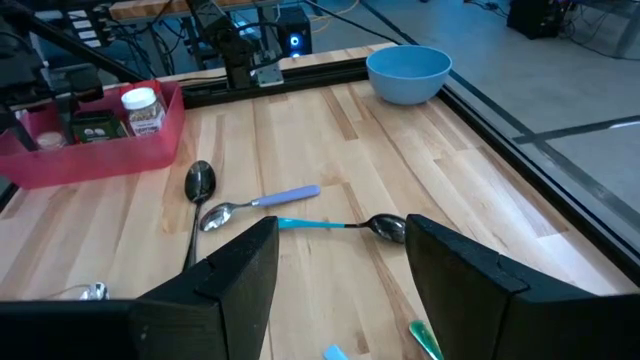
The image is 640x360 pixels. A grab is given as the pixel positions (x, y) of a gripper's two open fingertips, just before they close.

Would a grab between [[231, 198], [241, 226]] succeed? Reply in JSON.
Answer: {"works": true}

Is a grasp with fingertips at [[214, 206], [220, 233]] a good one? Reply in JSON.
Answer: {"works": false, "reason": "off_balance"}

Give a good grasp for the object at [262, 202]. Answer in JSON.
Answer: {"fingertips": [[253, 195], [260, 222]]}

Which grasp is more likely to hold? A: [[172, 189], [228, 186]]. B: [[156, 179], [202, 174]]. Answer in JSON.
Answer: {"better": "A", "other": "finger_hits_object"}

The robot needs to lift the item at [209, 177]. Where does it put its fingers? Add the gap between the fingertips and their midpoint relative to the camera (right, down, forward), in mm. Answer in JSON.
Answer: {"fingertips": [[179, 188], [222, 183]], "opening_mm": 62, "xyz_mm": [-166, 12, 464]}

